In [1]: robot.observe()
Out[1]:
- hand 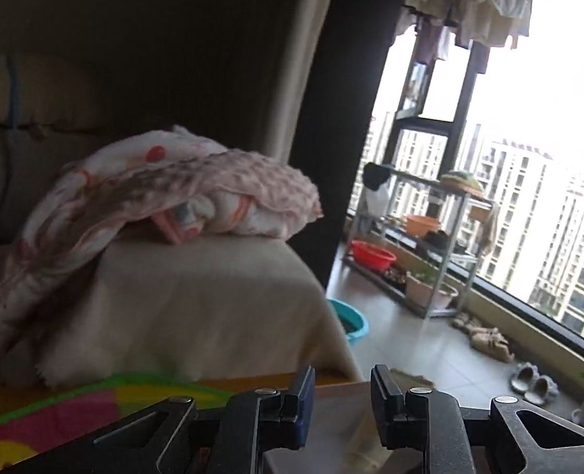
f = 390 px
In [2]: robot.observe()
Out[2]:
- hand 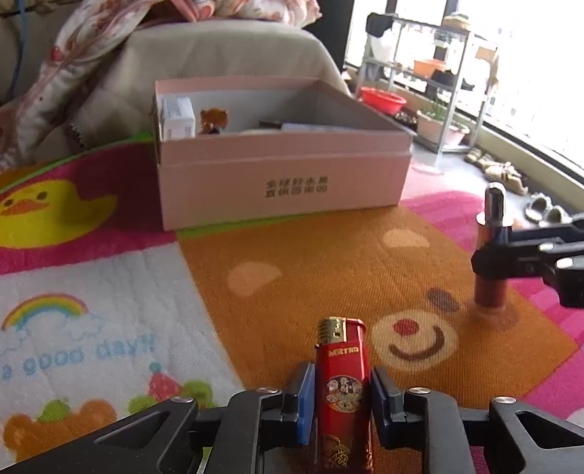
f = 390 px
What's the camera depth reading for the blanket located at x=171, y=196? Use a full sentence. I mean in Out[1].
The picture puts the blanket located at x=171, y=196 at a depth of 0.38 metres.
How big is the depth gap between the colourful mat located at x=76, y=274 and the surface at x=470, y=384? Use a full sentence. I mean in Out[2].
The colourful mat located at x=76, y=274 is farther from the camera than the surface at x=470, y=384 by 0.04 metres.
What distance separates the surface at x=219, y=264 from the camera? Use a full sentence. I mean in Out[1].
In camera coordinates, the surface at x=219, y=264 has a depth of 0.40 metres.
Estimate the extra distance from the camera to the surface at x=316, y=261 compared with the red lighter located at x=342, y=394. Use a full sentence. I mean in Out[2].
With the red lighter located at x=342, y=394 set to zero depth, the surface at x=316, y=261 sits at 0.13 metres.
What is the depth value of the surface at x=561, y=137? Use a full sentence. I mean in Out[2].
From the lens, the surface at x=561, y=137 is about 1.88 metres away.
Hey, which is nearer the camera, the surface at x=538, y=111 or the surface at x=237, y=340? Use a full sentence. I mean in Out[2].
Comparing the surface at x=538, y=111 with the surface at x=237, y=340, the nearer to the camera is the surface at x=237, y=340.
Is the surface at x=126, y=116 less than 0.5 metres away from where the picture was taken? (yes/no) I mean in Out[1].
No.
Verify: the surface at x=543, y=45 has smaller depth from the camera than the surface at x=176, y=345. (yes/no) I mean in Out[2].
No.
